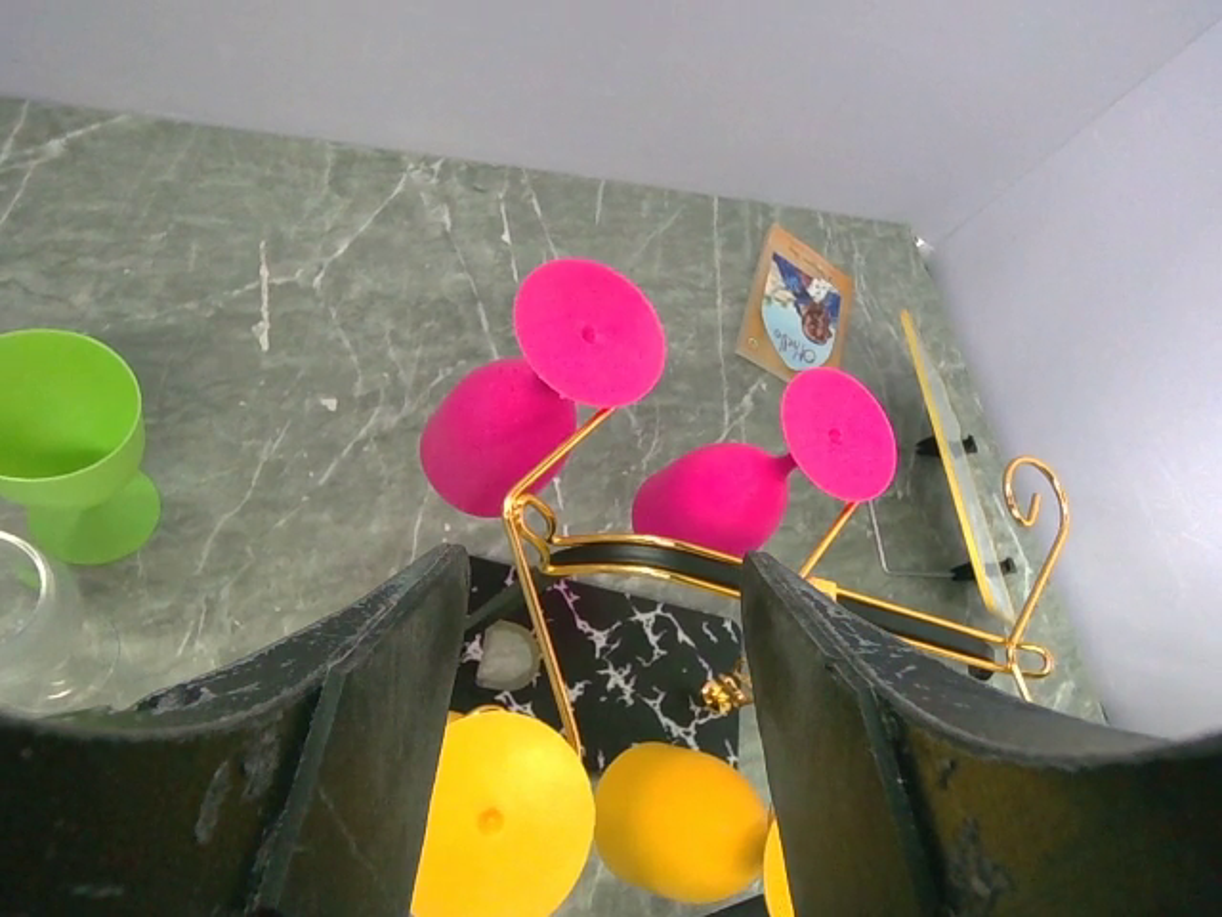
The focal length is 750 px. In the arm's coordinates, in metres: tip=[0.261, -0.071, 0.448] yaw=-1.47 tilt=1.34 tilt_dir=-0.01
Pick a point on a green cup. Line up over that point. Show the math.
Green cup: pixel (69, 392)
Spot straight below the gripper: (351, 741)
Error right in the image ~ -0.187 m
Error up in the image ~ 0.158 m
Image right, in the arm's axes = (cos(yaw), sin(yaw)) = (cos(-1.47), sin(-1.47)) = (0.101, -0.995)
Image up, in the arm's axes = (-sin(yaw), cos(yaw)) = (0.995, 0.101)
Move = error right * image right + error up * image up = -0.187 * (0.101, -0.995) + 0.158 * (0.995, 0.101) = (0.138, 0.202) m
New position = tip + move = (0.261, -0.071) + (0.138, 0.202) = (0.399, 0.131) m
Length of the move = sqrt(0.138**2 + 0.202**2) = 0.245 m
Lined up before moving (within 0.02 m)? 0.245 >= 0.02, so no
